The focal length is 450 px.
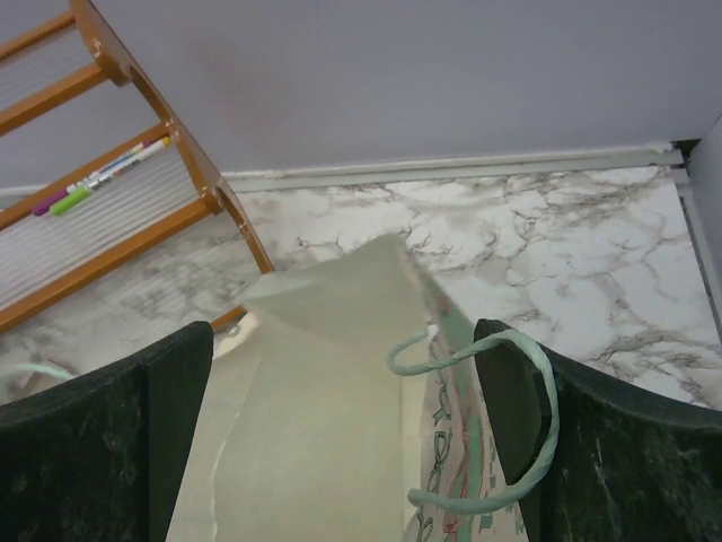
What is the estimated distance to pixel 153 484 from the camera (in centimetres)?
10.4

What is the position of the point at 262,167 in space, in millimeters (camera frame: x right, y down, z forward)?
(-146, -153, 645)

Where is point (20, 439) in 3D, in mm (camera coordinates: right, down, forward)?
(-50, 24, 63)

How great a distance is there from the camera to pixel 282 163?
634mm

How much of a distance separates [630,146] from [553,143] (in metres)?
0.094

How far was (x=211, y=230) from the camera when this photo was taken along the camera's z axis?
0.612 metres

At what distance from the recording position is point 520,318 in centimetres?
48.5

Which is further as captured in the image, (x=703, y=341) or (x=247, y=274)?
(x=247, y=274)

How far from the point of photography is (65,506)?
2.90 inches

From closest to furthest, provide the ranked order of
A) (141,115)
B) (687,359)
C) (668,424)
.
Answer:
(668,424) → (687,359) → (141,115)

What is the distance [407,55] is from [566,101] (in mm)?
194

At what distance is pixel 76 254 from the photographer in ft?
1.458

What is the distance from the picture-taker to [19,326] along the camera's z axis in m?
0.601

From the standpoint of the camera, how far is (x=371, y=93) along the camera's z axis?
1.680 feet

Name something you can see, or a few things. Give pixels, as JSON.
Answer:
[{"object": "string handle", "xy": [552, 407]}]

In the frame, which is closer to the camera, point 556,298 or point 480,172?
point 556,298

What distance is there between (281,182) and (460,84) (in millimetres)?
276

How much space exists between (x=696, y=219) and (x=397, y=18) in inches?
15.91
